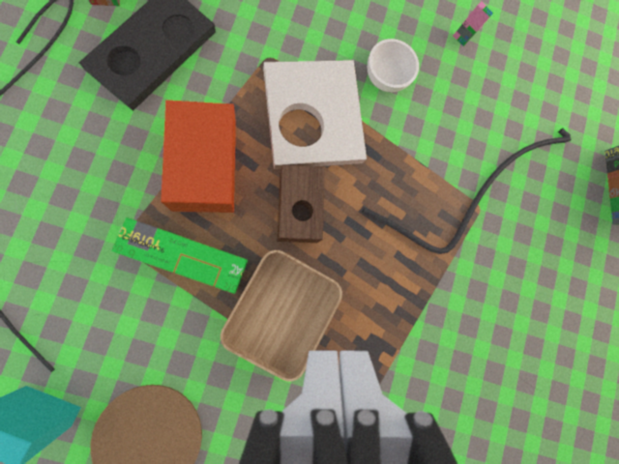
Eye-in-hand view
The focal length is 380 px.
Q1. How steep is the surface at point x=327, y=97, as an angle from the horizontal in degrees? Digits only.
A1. 0

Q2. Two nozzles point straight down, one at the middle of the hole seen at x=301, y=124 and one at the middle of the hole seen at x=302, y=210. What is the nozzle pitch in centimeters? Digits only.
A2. 9.1

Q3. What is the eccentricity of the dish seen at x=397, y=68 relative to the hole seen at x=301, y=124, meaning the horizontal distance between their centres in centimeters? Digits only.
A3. 12.0

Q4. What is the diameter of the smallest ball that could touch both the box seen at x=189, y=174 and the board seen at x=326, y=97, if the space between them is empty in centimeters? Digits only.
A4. 3.4

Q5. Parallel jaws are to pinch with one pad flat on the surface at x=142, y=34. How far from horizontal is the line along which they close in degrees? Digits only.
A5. 90

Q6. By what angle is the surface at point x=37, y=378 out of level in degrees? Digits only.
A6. 0

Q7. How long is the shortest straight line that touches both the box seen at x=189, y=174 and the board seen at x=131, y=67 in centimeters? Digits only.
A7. 3.6

